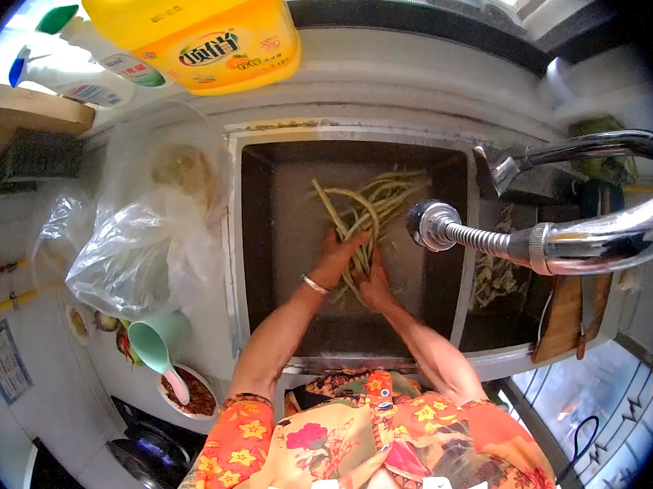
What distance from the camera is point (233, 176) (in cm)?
36.9

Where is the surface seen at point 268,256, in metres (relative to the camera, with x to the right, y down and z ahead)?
(-0.124, 0.026, 0.529)

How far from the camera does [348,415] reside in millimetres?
234

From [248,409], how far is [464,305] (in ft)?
1.216

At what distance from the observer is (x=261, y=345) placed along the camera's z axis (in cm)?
32.4

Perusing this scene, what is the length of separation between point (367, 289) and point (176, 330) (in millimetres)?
388

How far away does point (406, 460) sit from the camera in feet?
0.505

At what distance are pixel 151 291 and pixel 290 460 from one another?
10.94 inches

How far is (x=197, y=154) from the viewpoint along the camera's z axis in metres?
0.349

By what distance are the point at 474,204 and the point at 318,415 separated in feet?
1.229

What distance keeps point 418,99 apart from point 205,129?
13.32 inches

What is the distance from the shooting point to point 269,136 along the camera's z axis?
0.360 meters

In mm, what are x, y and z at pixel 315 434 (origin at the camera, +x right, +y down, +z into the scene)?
(-9, 184, 194)

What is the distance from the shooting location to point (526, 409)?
87.8cm

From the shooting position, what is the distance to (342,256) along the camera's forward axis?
0.430 meters

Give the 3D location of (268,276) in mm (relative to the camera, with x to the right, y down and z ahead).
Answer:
(-126, 69, 532)

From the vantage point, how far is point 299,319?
37.0 centimetres
